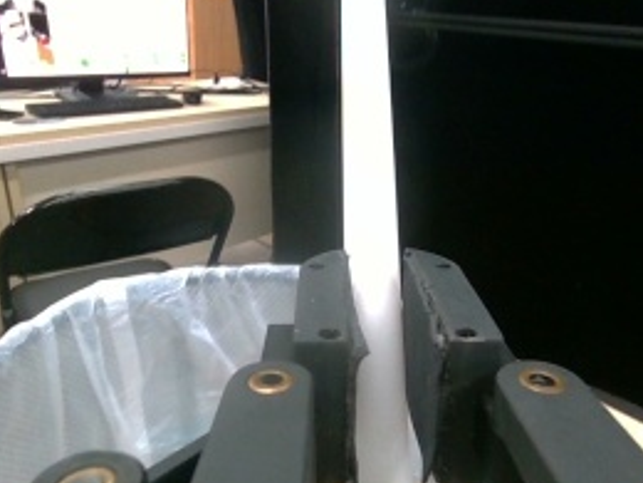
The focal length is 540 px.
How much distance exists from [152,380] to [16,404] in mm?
82

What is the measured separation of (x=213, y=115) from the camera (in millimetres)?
1730

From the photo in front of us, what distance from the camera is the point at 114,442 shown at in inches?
11.69

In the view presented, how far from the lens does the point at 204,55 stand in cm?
227.6

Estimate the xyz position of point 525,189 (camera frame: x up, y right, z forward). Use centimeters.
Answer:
(12.9, 51.1, 134.6)

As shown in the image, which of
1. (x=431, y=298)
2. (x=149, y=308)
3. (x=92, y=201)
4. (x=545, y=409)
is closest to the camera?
(x=545, y=409)

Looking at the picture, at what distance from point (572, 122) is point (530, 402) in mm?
1329

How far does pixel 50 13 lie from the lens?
62.38 inches

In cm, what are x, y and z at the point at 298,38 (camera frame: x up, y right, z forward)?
(54.4, -6.3, 146.5)

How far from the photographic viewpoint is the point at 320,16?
145.3 cm

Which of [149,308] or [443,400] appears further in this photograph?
[149,308]

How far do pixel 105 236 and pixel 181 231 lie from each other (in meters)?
0.155

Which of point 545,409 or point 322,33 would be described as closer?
point 545,409

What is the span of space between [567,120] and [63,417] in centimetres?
125.7

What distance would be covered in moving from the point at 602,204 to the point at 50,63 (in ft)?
5.170

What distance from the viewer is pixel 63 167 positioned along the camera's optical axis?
55.81 inches

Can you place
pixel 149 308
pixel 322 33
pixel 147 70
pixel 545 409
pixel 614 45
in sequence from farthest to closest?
pixel 147 70 → pixel 322 33 → pixel 614 45 → pixel 149 308 → pixel 545 409

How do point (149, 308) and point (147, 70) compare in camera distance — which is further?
point (147, 70)

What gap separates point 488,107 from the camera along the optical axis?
53.69 inches

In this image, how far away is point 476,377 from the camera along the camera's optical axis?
0.076 metres

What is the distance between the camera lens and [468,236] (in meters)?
1.484

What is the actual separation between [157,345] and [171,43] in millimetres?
1795

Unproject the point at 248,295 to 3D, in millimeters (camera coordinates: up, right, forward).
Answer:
(-33, -44, 322)
